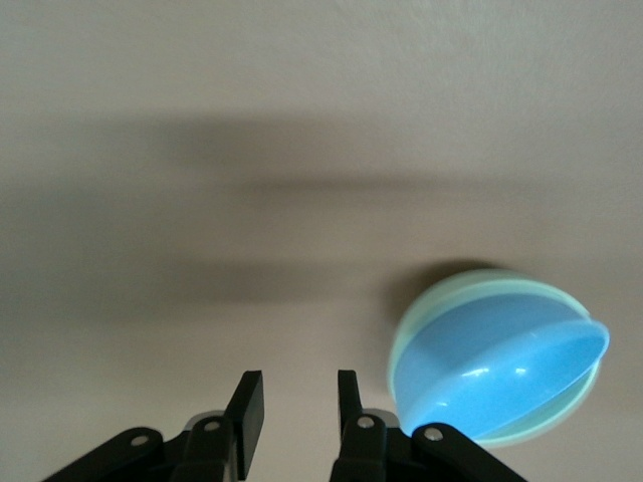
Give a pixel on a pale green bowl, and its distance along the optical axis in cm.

(452, 294), 24.3 cm

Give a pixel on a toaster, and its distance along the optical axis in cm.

not in frame

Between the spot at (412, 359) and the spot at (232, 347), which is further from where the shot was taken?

spot at (232, 347)

